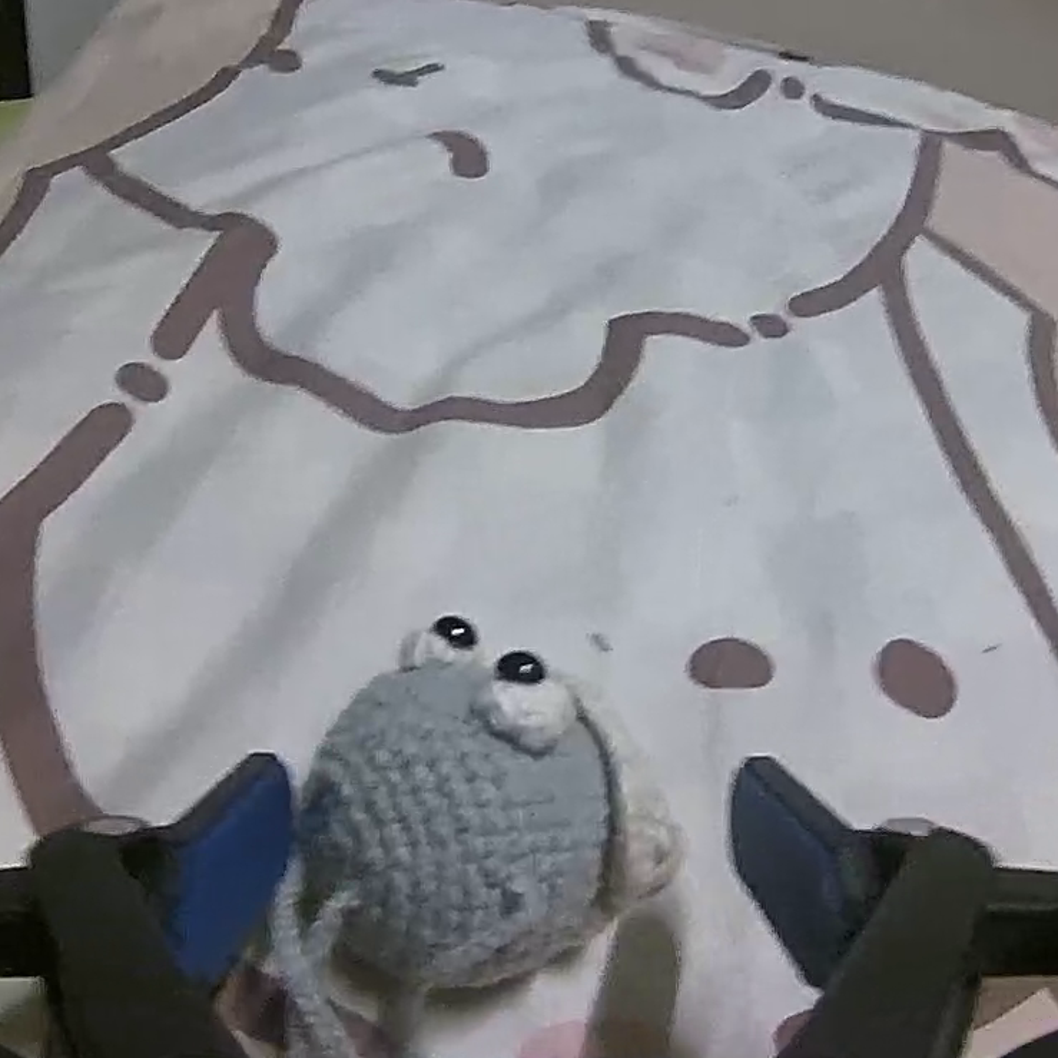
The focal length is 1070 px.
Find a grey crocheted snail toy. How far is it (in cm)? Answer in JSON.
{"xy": [480, 819], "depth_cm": 14.2}
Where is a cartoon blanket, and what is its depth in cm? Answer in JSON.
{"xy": [813, 405], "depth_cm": 29.8}
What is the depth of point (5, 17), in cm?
78.2
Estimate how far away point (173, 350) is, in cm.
27.0
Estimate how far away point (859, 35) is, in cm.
61.2
